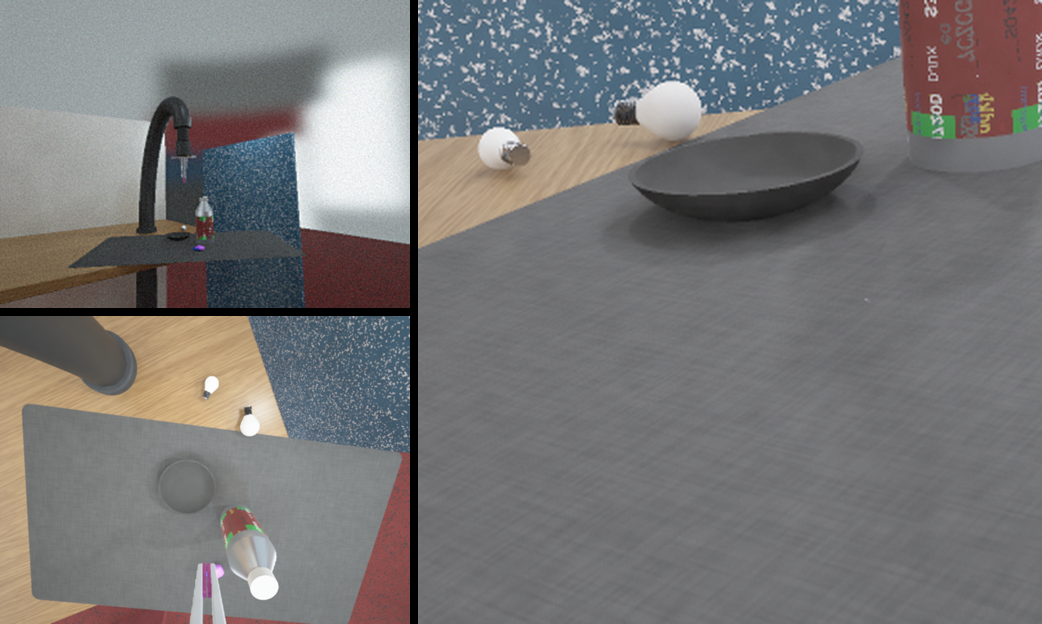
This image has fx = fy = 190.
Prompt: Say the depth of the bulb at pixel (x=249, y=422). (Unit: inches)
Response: ~11.7 inches

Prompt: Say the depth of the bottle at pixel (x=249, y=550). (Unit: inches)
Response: ~9.1 inches

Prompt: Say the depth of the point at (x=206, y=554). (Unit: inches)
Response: ~14.7 inches

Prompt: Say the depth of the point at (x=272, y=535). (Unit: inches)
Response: ~14.5 inches

